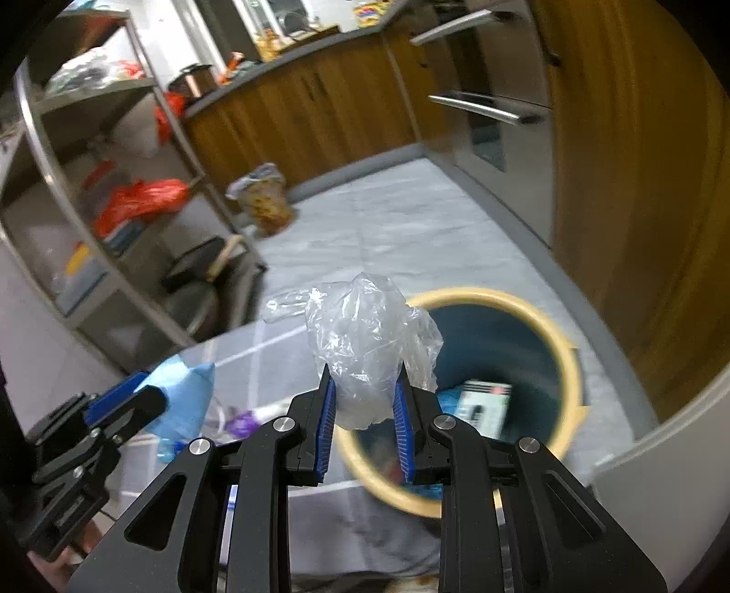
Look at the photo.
Question: Can you tell how far pixel [544, 450] is from the camera? Round it.
Answer: 6 centimeters

Question: Depth to pixel [182, 226], please. Round it.
Answer: 111 centimeters

Question: Along the viewing direction, how far away is pixel [421, 398]? Round it.
Answer: 9 centimeters

Question: Give me the depth of pixel [330, 106]. Round it.
Answer: 113 centimeters

Question: Of the two, pixel [254, 210] and pixel [261, 344], which is closest to the camera?
Answer: pixel [261, 344]

